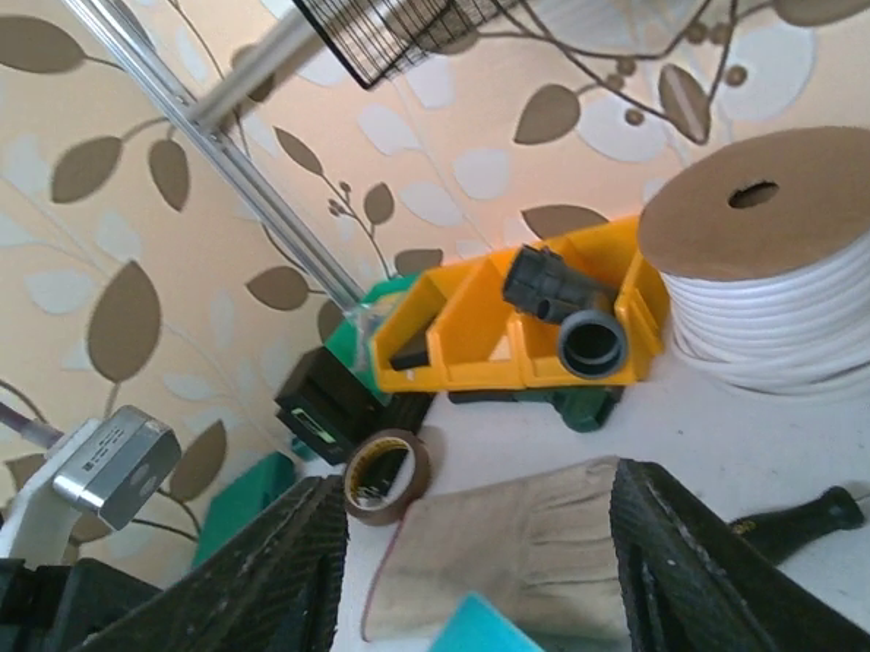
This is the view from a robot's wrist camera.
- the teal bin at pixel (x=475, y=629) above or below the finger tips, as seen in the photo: below
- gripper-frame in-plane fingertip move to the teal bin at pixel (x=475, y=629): 0.004 m to the right, 0.257 m down
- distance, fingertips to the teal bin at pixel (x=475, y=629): 0.294 m
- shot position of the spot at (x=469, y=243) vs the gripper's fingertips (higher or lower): higher
